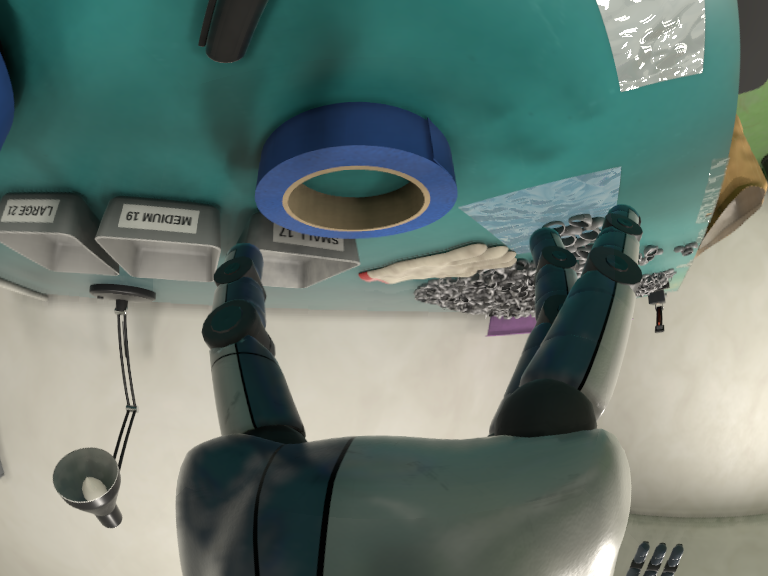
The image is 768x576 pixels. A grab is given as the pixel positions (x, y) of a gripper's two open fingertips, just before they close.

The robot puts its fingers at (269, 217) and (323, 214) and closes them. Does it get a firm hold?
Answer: No

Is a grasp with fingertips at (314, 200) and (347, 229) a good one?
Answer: No

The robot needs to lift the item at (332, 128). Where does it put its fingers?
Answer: [[384, 176], [456, 94]]

